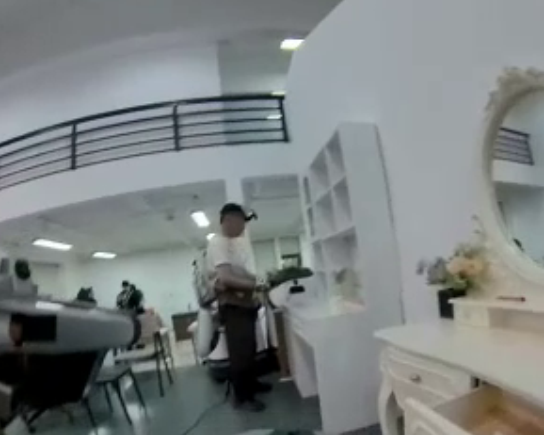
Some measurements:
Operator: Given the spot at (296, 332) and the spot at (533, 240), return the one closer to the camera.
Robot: The spot at (533, 240), it seems.
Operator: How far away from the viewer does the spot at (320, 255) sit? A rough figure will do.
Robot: Roughly 2.4 m.
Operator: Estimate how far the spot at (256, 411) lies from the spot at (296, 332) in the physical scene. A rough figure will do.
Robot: Roughly 0.7 m.
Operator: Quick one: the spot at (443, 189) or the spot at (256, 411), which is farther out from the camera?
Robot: I think the spot at (256, 411).
